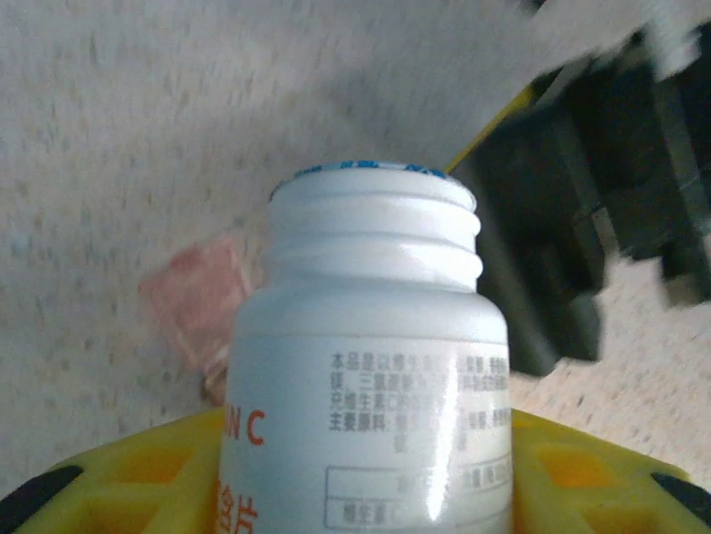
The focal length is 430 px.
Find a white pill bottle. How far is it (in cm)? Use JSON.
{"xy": [369, 412], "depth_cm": 5.5}
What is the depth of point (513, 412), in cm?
8.3
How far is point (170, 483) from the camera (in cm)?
6.1
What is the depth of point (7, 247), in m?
0.14
